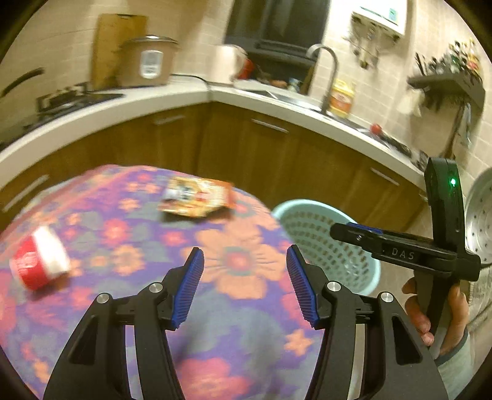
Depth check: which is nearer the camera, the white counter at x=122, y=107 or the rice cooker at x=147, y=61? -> The white counter is in front.
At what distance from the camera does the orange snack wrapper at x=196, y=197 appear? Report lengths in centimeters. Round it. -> Roughly 27 centimeters from the viewpoint.
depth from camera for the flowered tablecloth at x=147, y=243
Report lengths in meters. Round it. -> The depth is 0.21 meters.
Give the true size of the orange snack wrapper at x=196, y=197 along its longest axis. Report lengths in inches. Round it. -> Roughly 4 inches at its longest.
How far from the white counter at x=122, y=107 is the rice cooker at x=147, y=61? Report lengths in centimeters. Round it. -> 36 centimeters
